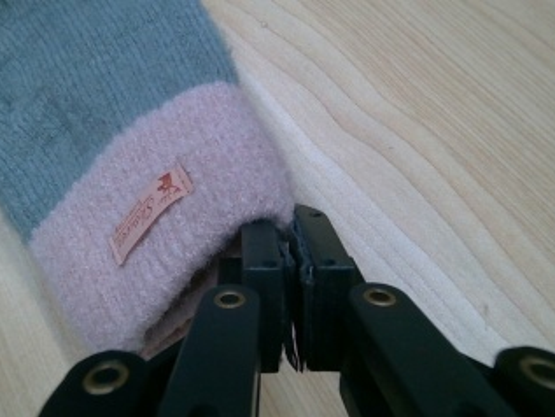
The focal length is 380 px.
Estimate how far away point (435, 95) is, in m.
0.182
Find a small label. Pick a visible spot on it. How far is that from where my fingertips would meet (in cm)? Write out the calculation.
Where the fingertips would meet: pixel (278, 232), depth ≈ 11.2 cm
Small label: pixel (151, 211), depth ≈ 11.0 cm
Forward = object depth - fingertip depth = 11.0 - 11.2 = -0.2 cm
Right of the fingertips ≈ -3.7 cm
Down from the fingertips ≈ -0.6 cm
Total distance = sqrt(forward^2 + right^2 + down^2) = sqrt((-0.2)^2 + (-3.7)^2 + (-0.6)^2) = 3.8 cm
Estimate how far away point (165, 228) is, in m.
0.105
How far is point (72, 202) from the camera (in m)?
0.132
